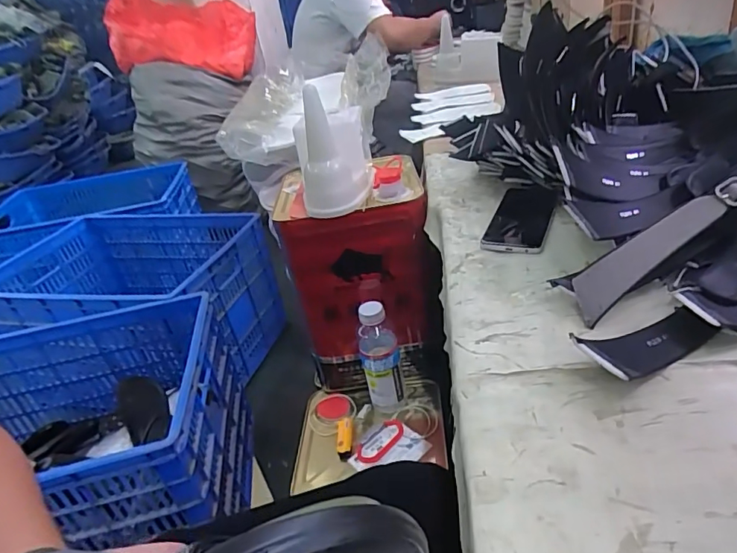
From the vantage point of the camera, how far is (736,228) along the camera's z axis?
0.441 m

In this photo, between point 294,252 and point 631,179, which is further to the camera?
point 294,252

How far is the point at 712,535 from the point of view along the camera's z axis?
0.271 m

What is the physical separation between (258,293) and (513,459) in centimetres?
136.2

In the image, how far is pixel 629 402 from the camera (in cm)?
35.9

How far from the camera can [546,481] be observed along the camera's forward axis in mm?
316

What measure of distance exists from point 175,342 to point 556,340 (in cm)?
105.9

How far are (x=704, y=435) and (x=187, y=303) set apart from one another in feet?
3.687

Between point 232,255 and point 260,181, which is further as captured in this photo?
point 232,255

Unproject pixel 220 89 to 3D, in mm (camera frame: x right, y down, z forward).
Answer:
(-697, -890, 2416)

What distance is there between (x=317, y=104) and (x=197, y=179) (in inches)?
77.76

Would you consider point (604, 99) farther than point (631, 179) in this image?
Yes

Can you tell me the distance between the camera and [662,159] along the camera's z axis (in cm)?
54.9

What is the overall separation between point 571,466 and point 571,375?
0.087 metres

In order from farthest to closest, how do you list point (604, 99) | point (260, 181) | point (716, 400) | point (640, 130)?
1. point (260, 181)
2. point (604, 99)
3. point (640, 130)
4. point (716, 400)

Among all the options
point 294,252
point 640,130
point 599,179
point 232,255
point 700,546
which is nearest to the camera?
point 700,546

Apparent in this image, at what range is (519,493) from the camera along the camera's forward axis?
1.027 feet

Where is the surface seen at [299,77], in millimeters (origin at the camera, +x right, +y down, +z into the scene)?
(-225, -658, 1657)

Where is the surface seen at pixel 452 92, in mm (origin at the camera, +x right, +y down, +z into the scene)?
(228, -494, 1313)

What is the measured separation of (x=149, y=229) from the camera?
6.018ft

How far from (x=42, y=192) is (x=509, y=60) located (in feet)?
7.938

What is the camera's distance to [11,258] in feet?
6.224

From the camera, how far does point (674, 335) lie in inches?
15.60
